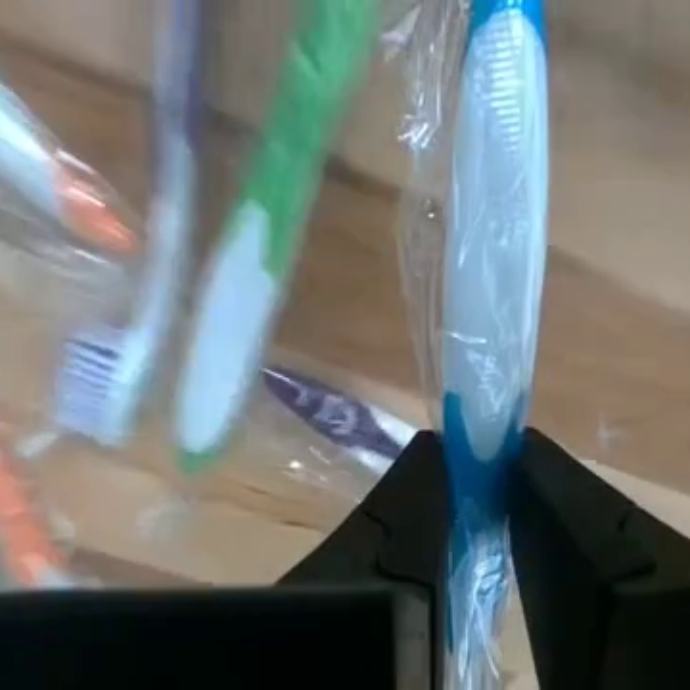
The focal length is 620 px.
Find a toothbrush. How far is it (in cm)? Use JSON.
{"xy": [248, 271], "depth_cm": 13.1}
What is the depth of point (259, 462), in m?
0.159
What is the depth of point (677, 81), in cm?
11.0
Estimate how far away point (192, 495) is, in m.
0.166
